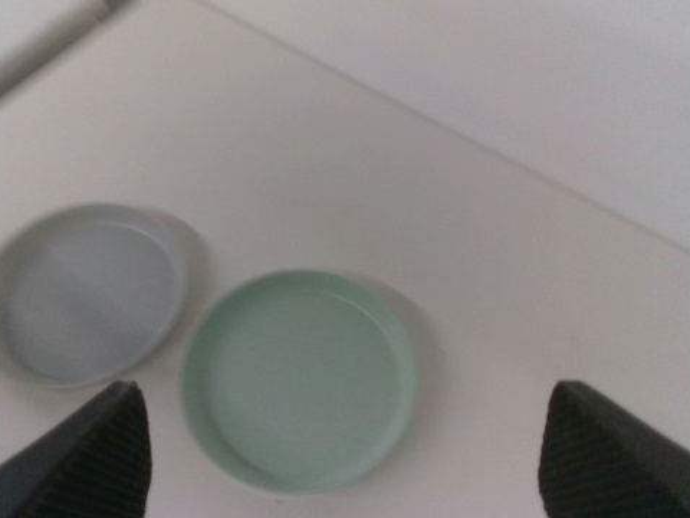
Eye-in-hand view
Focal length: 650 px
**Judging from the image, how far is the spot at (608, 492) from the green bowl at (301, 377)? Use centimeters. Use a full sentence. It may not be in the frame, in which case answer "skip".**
The vector from the spot at (608, 492) to the green bowl at (301, 377) has a length of 43.3 centimetres.

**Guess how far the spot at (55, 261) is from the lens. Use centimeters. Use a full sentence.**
The spot at (55, 261) has a depth from the camera of 58.7 centimetres.

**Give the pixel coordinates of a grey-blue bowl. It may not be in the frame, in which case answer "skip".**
(86, 292)

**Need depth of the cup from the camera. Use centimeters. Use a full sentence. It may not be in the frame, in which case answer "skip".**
skip

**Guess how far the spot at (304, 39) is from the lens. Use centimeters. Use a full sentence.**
The spot at (304, 39) appears at a camera distance of 71.6 centimetres.

